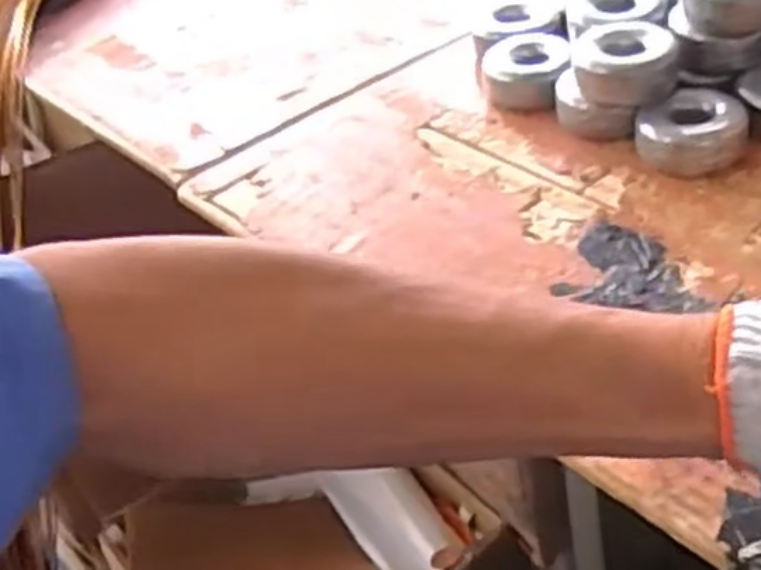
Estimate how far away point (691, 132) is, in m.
0.665
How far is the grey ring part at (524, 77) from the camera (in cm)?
77.5
